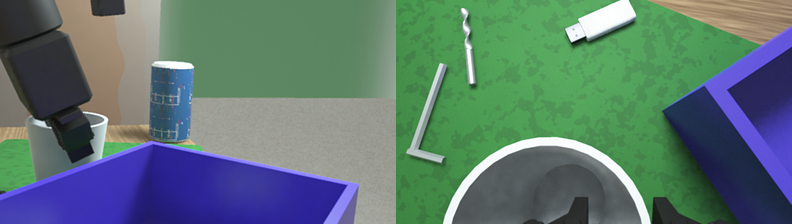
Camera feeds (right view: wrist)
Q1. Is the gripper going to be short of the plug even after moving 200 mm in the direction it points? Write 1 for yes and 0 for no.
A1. 0

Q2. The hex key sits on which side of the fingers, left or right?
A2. left

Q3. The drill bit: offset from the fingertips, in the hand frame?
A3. left 104 mm, up 74 mm and forward 89 mm

